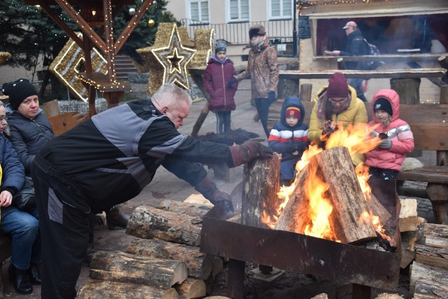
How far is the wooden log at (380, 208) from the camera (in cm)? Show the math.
Opposite edges: (368, 197), (388, 221)
Physical size ≈ 25.0 cm
Apparent size = √((388 - 368)² + (221 - 197)²) = 31 px
Focal length ≈ 470 px
Depth = focal length × physical size / apparent size = 470 × 25.0 / 31 = 379.0 cm
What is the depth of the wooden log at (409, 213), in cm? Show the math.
Opposite edges: (408, 198), (408, 231)
Physical size ≈ 31.2 cm
Apparent size = 231 - 198 = 33 px
Depth = focal length × physical size / apparent size = 470 × 31.2 / 33 = 444.4 cm
